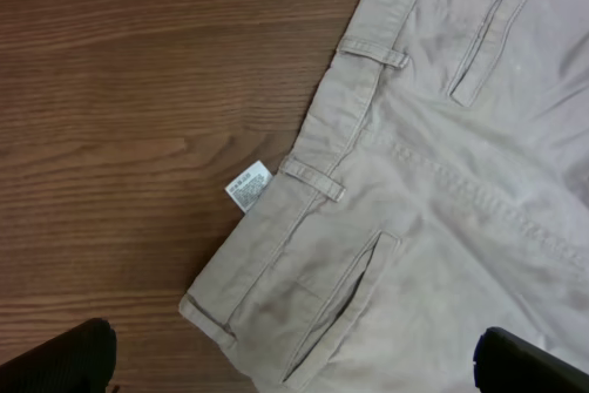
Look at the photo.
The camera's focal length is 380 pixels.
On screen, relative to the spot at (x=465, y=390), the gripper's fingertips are higher.
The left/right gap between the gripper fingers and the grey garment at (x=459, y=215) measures 132 millimetres right.
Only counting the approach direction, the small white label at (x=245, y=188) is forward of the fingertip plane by 214 millimetres.
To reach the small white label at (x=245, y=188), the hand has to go left.
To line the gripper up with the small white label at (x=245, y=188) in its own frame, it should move 42 millimetres left and 51 millimetres down.
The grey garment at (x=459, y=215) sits 309 millimetres from the camera.
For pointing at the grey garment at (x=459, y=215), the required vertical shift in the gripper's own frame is down.
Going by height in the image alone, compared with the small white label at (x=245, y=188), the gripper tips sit lower.
